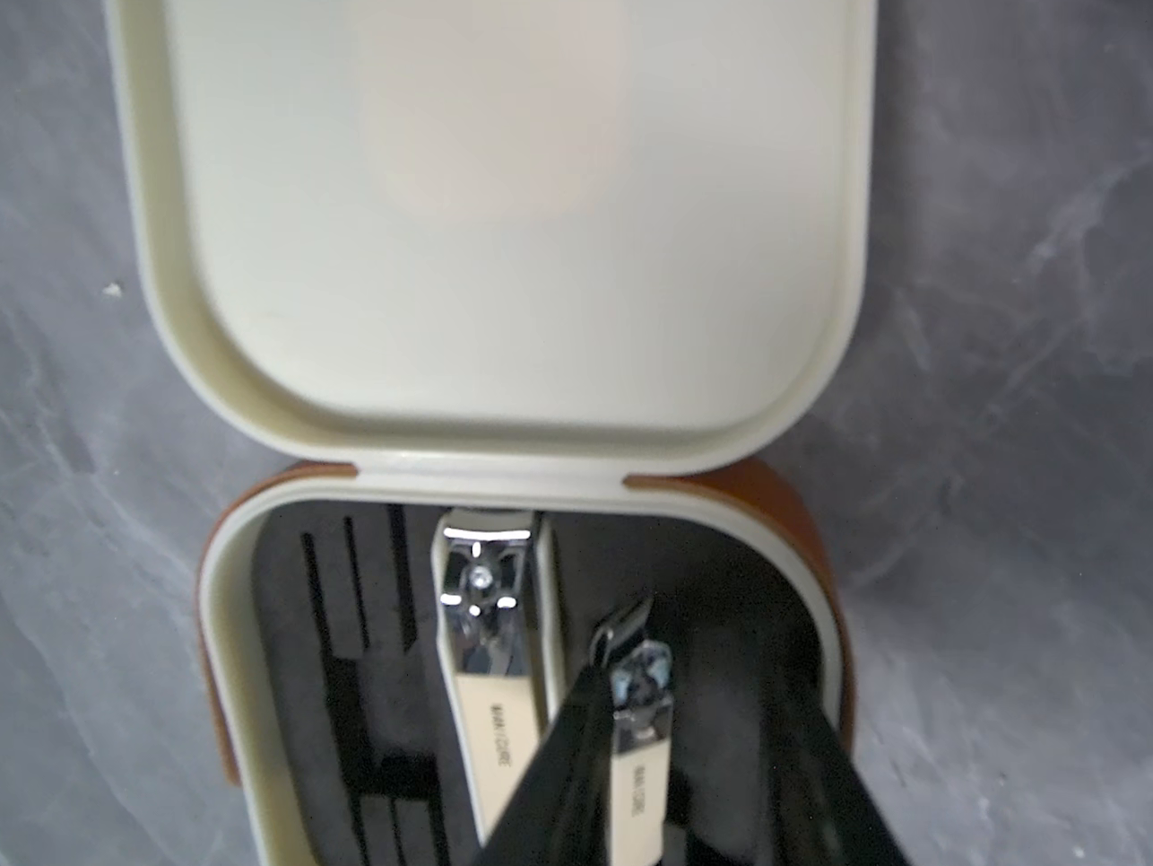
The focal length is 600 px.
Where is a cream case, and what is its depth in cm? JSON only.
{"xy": [492, 66], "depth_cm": 8.9}
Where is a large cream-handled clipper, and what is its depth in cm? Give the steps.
Pixel: (498, 634)
Edges: (443, 676), (561, 666)
Apparent size = √((561 - 443)² + (676 - 666)²) = 118 px
Real size ≈ 1.9 cm
Distance from the camera = focal length · real size / apparent size = 600 · 1.9 / 118 = 9.7 cm
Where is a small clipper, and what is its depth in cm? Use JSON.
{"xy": [636, 661], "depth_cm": 9.7}
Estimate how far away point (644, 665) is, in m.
0.097
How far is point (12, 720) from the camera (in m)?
0.138
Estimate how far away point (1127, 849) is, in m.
0.118
